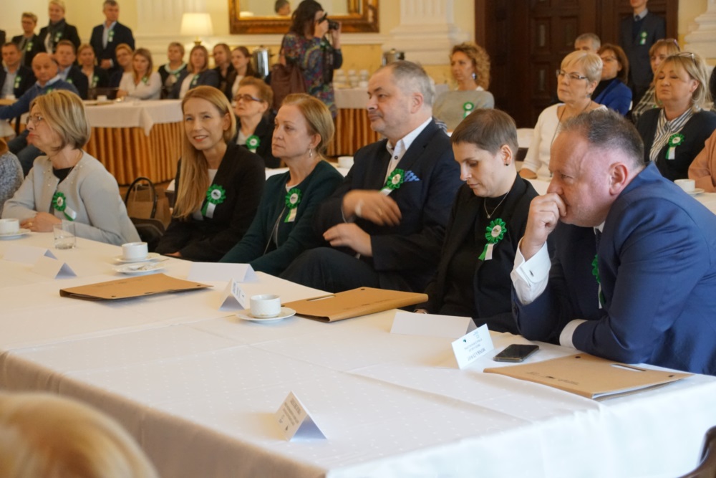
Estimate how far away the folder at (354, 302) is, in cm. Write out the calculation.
Edges: (283, 305), (427, 296)
Real size parallel to the image plane: about 39.4 cm
Size in pixels = sqrt((427 - 283)^2 + (305 - 296)^2) = 144 px
Focal length: about 1490 px
Distance from the camera = focal length * real size / size in pixels = 1490 * 39.4 / 144 = 407.7 cm
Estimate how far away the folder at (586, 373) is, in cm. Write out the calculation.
Edges: (484, 370), (690, 374)
Real size parallel to the image plane: about 44.2 cm
Size in pixels = sqrt((690 - 484)^2 + (374 - 370)^2) = 206 px
Distance from the camera = focal length * real size / size in pixels = 1490 * 44.2 / 206 = 319.7 cm
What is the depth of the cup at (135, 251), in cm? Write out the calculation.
Edges: (122, 251), (148, 251)
Real size parallel to the image plane: about 8.5 cm
Size in pixels = 148 - 122 = 26 px
Distance from the camera = focal length * real size / size in pixels = 1490 * 8.5 / 26 = 487.1 cm
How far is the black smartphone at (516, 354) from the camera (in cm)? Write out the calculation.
Edges: (493, 359), (538, 346)
Real size parallel to the image plane: about 11.2 cm
Size in pixels = sqrt((538 - 493)^2 + (359 - 346)^2) = 47 px
Distance from the camera = focal length * real size / size in pixels = 1490 * 11.2 / 47 = 355.1 cm
